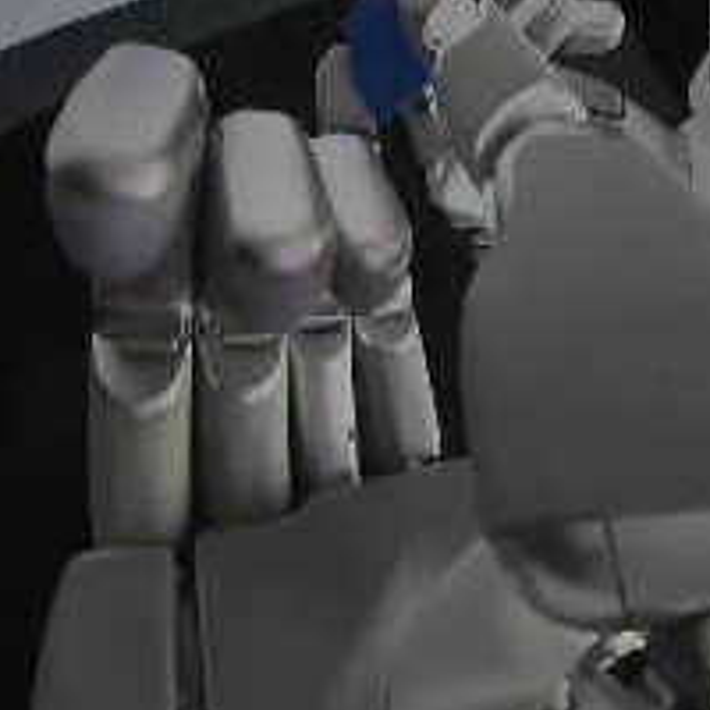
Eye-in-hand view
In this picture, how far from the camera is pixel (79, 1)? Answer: Around 7.3 inches
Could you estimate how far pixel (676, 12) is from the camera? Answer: Around 74.1 inches
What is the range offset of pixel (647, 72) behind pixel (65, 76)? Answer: Around 64.9 inches
